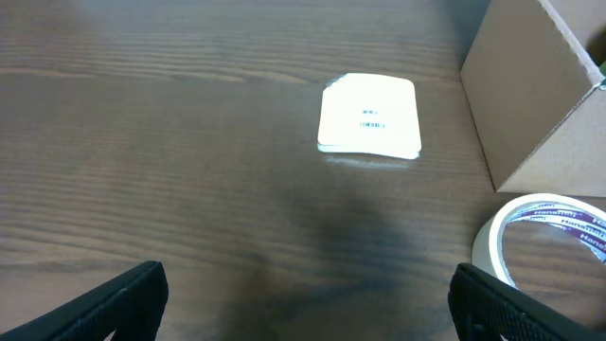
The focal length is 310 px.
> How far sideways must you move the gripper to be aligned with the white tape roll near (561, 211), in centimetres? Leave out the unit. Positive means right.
16.2
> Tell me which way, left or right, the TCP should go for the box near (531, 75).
right
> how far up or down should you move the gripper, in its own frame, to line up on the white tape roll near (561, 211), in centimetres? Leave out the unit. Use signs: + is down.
3.5
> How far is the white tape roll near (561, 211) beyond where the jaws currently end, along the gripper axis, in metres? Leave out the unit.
0.091
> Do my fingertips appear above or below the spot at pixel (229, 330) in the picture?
above
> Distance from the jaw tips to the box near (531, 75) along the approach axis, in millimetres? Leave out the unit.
117
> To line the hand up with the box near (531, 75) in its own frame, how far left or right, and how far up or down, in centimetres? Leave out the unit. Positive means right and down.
13.5, -4.4
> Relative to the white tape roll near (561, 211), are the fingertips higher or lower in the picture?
lower
